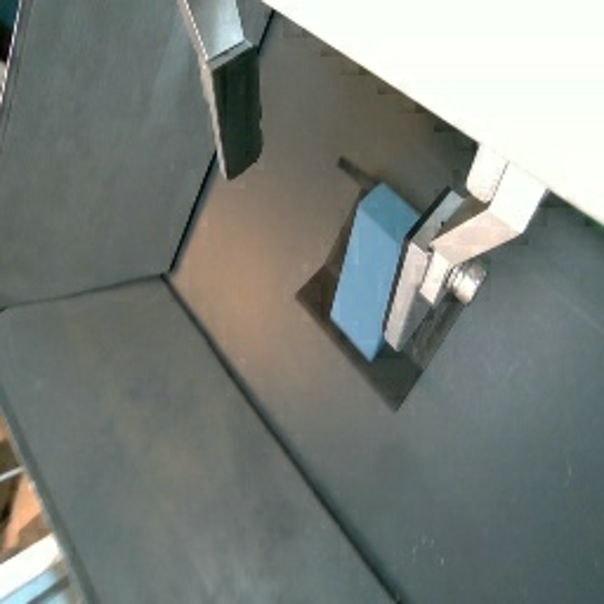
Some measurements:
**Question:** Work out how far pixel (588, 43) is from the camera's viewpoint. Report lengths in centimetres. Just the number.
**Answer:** 5.6

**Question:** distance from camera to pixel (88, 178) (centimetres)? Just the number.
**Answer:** 42.0

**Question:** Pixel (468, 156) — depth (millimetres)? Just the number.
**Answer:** 305

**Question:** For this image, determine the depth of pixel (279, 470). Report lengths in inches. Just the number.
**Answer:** 15.2

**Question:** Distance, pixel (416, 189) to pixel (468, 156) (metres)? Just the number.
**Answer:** 0.045

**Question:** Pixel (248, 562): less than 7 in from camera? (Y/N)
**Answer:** N.

